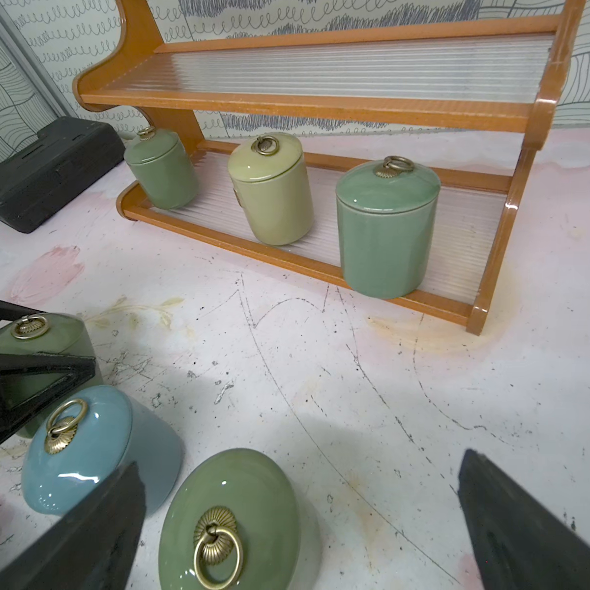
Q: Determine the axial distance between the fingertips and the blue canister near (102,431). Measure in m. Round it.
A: 0.09 m
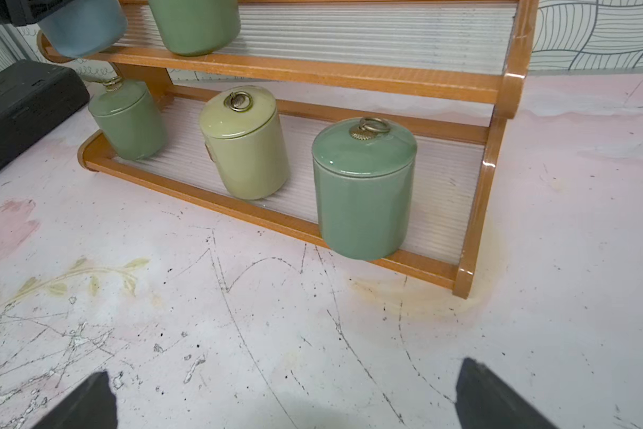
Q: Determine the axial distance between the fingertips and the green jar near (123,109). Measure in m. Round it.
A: 0.36 m
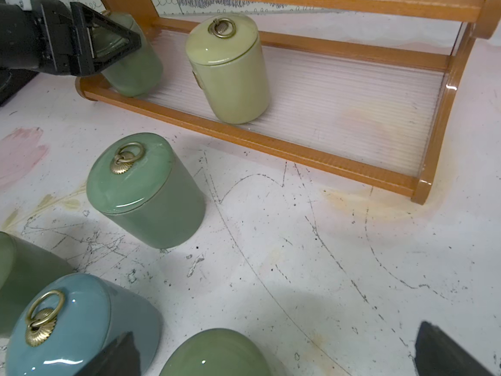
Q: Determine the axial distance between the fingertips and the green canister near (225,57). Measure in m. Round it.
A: 0.24 m
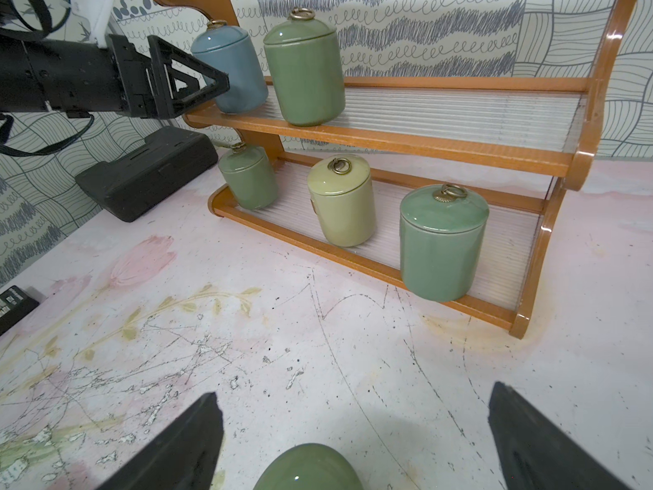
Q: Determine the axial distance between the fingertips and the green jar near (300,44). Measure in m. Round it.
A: 0.24 m
